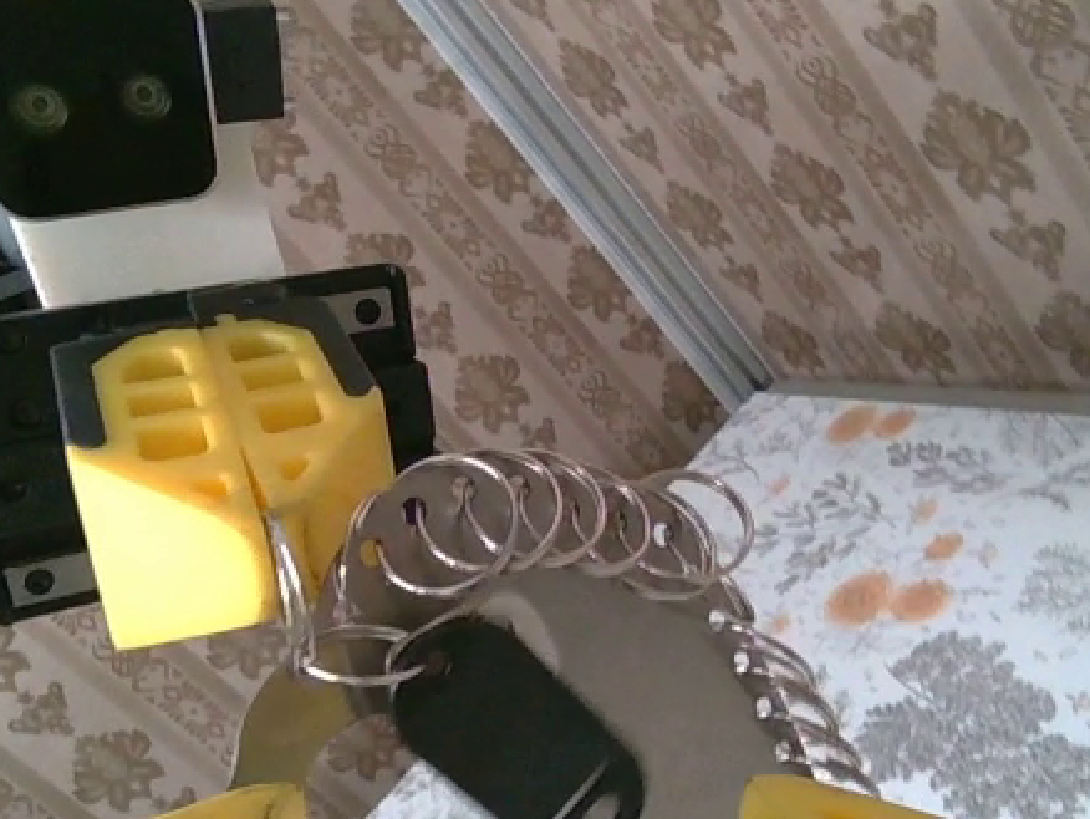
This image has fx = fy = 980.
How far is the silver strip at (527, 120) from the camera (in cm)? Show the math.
Real size ≈ 5.0 cm
Edges: (509, 136), (558, 97)
Size in the image = √((558 − 509)² + (136 − 97)²) = 63 px
Distance = focal length × real size ÷ size in the image = 980 × 5.0 ÷ 63 = 77.8 cm
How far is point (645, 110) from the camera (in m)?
0.71
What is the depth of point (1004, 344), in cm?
61.7
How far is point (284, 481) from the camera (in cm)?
14.4
